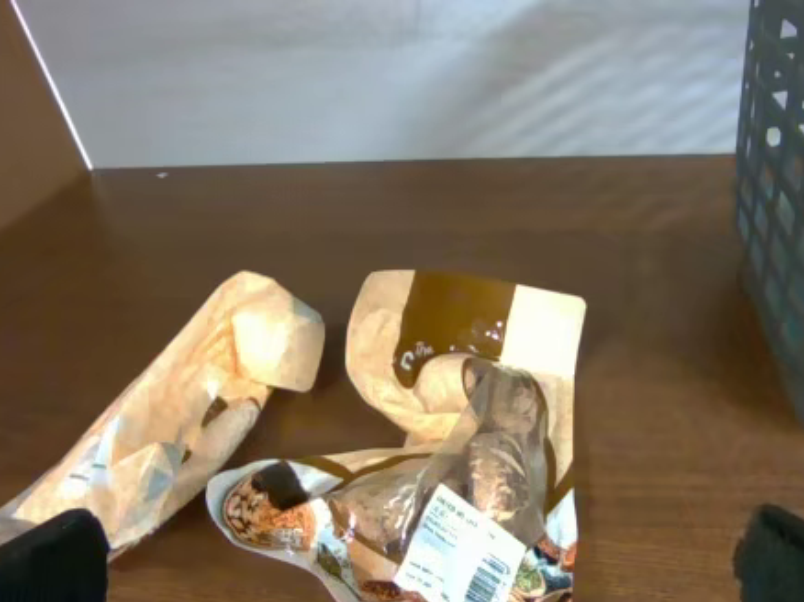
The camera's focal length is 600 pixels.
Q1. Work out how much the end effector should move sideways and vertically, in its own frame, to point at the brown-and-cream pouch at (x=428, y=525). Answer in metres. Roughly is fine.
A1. Shift 0.01 metres left and 0.09 metres down.

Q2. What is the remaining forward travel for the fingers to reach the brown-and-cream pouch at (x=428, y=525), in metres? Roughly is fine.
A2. Roughly 0.09 metres ahead of the tips.

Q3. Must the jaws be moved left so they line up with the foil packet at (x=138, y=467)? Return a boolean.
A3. True

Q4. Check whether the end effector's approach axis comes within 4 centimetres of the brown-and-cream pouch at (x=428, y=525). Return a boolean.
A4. False

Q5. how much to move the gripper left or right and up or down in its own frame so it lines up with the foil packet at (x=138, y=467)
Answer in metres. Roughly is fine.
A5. You'd move 0.13 metres left and 0.09 metres down.

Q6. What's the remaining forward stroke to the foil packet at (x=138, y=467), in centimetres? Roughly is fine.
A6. It's 12 centimetres.

